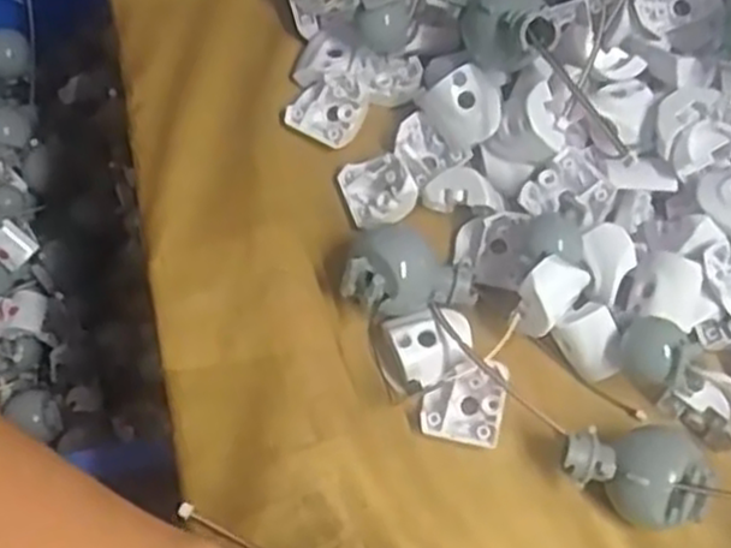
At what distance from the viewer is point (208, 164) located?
406mm

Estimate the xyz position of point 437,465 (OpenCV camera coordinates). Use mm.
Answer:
(28, 74, 344)

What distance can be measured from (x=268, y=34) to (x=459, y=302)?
0.172m

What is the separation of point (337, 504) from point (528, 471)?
7.5cm

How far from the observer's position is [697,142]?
1.193ft

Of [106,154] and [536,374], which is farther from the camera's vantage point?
[106,154]

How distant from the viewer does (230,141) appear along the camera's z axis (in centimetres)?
41.2

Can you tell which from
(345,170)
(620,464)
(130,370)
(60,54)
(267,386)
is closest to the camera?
(620,464)

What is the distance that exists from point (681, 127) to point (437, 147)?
0.104 metres

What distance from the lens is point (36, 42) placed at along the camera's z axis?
70.7cm

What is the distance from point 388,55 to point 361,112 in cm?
3.1

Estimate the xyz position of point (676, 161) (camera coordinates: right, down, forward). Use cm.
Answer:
(12.7, -4.6, 36.1)

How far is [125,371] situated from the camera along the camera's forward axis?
604 mm

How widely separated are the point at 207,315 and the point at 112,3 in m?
0.180

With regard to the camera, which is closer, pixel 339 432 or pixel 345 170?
pixel 339 432

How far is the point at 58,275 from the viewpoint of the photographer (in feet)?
2.054

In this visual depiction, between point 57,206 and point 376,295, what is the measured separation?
0.383 meters

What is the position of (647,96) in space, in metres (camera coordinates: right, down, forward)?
(0.120, -0.076, 0.377)

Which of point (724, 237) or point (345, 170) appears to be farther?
point (345, 170)

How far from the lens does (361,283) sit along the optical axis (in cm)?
35.2

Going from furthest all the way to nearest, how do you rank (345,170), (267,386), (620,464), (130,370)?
(130,370)
(345,170)
(267,386)
(620,464)

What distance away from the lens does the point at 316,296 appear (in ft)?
1.227

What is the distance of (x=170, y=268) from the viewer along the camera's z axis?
1.244 feet
